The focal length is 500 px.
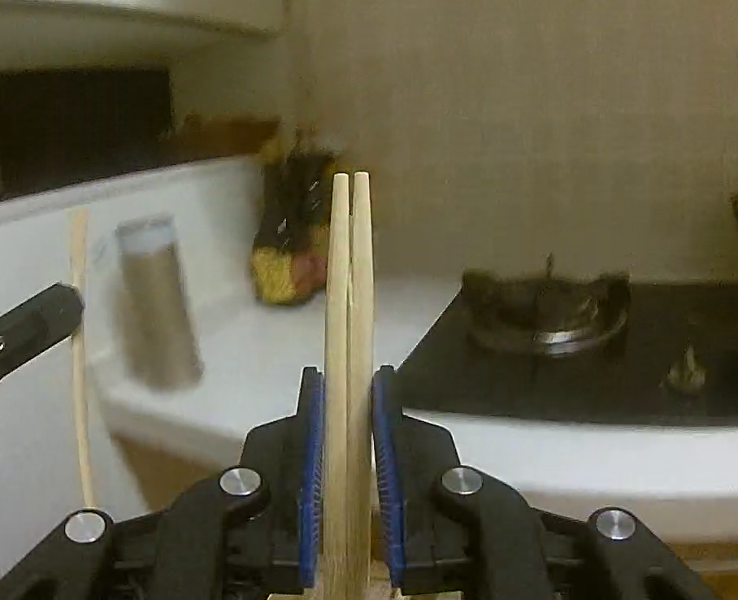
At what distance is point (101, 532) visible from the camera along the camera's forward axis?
2.59 inches

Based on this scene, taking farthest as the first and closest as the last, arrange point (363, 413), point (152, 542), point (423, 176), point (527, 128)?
1. point (423, 176)
2. point (527, 128)
3. point (363, 413)
4. point (152, 542)

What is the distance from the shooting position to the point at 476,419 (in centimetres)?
44.4

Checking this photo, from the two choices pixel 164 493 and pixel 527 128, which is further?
pixel 527 128

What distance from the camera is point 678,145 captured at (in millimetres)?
697

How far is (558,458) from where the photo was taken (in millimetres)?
370

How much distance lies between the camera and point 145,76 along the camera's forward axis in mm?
967

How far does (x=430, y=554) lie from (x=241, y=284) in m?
0.788

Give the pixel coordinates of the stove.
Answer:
(676, 363)

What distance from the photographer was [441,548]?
0.073 m

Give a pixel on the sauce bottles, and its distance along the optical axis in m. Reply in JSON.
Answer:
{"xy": [292, 241], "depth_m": 0.781}

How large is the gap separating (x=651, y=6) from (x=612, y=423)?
0.686m

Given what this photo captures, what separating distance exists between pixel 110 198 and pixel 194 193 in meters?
0.160

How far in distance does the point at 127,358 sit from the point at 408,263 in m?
0.562

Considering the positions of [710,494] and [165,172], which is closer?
[710,494]

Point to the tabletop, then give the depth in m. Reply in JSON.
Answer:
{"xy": [593, 460], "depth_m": 0.358}

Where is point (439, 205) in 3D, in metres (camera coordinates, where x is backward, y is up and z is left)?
(-0.907, 0.174, -0.130)

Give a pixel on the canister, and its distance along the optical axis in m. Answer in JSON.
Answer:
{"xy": [158, 297], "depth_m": 0.518}

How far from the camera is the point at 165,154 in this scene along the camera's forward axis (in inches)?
34.93

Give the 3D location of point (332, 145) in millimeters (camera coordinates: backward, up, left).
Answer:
(-887, 283, 66)

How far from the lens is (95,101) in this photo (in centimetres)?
85.4
